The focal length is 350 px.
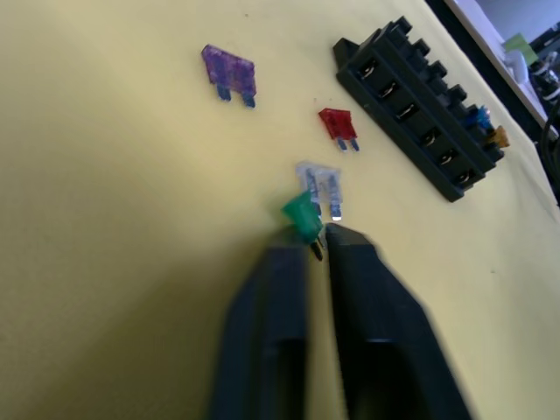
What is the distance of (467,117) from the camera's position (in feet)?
0.612

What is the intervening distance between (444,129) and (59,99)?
17.5 centimetres

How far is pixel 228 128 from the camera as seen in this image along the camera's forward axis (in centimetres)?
11.2

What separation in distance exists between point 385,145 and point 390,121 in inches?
0.51

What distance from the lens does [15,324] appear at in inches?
2.40

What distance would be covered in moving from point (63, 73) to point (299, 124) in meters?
0.082

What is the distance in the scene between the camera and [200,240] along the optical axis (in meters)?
0.088

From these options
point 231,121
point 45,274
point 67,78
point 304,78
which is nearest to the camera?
point 45,274

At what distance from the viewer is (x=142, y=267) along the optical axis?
77 millimetres

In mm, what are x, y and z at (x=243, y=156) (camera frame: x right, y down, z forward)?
(-11, -16, 111)

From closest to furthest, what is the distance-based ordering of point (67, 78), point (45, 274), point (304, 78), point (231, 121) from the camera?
point (45, 274)
point (67, 78)
point (231, 121)
point (304, 78)

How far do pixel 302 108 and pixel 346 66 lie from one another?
0.157 feet

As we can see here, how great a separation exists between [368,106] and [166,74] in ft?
0.368

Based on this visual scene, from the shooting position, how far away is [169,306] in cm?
7.6

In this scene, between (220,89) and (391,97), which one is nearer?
(220,89)

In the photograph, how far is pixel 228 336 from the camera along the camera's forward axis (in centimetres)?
6.4

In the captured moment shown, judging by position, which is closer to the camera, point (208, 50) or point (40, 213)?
point (40, 213)

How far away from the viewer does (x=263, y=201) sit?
10.6cm

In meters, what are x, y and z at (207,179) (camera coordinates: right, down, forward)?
(-0.020, -0.007, 0.098)

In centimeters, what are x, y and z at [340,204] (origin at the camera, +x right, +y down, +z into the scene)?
(2.3, -0.1, 12.9)

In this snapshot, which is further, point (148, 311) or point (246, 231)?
point (246, 231)

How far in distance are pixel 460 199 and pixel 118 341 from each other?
204 mm

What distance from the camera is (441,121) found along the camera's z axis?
0.601ft
